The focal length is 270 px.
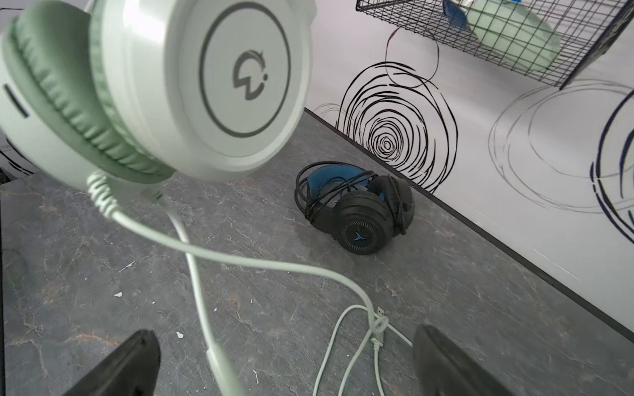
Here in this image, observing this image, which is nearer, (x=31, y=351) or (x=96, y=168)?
(x=96, y=168)

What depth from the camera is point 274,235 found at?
0.491 metres

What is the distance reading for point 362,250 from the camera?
457 mm

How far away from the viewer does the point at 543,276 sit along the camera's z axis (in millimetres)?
526

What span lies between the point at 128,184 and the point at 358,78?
651 millimetres

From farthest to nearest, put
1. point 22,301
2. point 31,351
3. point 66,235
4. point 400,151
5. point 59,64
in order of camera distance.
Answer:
1. point 400,151
2. point 66,235
3. point 22,301
4. point 31,351
5. point 59,64

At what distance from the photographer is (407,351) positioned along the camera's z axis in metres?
0.397

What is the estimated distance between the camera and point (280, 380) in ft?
1.145

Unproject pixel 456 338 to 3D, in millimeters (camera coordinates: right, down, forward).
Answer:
(193, 185, 421)

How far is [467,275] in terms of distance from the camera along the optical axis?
0.492m

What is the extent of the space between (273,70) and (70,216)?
0.553 meters

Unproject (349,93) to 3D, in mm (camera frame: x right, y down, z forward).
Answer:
(82, -259, 720)

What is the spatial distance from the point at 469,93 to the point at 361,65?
0.252 m

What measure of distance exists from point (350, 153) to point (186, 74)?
606 millimetres

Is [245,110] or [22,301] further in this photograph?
[22,301]

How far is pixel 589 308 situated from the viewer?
1.632 feet

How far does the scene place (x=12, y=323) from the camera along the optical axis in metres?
0.333

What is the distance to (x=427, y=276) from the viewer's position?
1.573 feet

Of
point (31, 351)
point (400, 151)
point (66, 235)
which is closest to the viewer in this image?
point (31, 351)

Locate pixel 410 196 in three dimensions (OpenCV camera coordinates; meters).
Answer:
(0.148, -0.004, 0.464)

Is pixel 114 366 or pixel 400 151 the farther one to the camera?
pixel 400 151

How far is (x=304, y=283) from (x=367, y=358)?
5.01 inches

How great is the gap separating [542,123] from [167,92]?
55.8 centimetres
